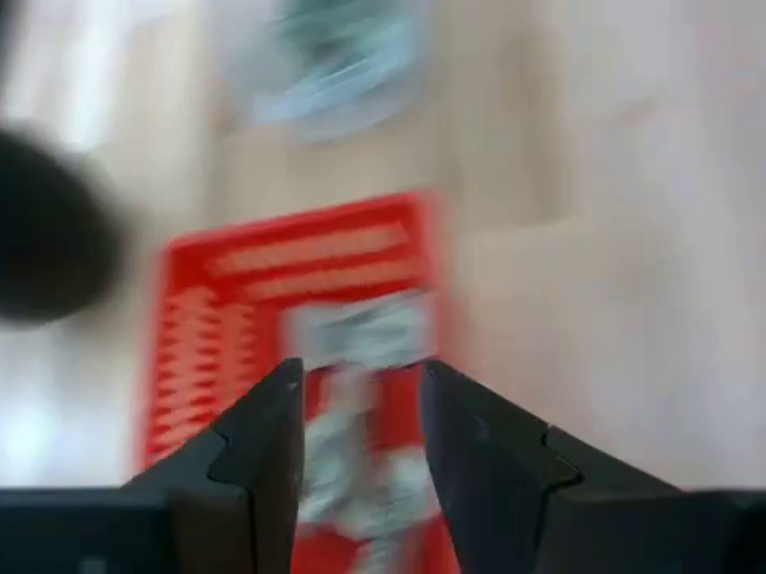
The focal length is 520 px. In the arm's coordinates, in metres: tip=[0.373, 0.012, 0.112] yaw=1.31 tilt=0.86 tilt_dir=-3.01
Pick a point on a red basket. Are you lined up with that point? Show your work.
Red basket: pixel (359, 342)
Going straight down, the gripper lands at: (455, 446)
Offset right in the image ~ -0.032 m
Offset up in the image ~ 0.043 m
Image right, in the arm's axes = (cos(yaw), sin(yaw)) = (cos(1.31), sin(1.31)) = (0.258, 0.966)
Image up, in the arm's axes = (-sin(yaw), cos(yaw)) = (-0.966, 0.258)
Move = offset right * image right + offset up * image up = -0.032 * (0.258, 0.966) + 0.043 * (-0.966, 0.258) = (-0.050, -0.020) m
Goal = tip + move = (0.373, 0.012) + (-0.050, -0.020) = (0.323, -0.008) m
Distance to move = sqrt((-0.050)**2 + (-0.020)**2) = 0.054 m
Lined up (within 0.02 m)? 0.054 >= 0.02, so no
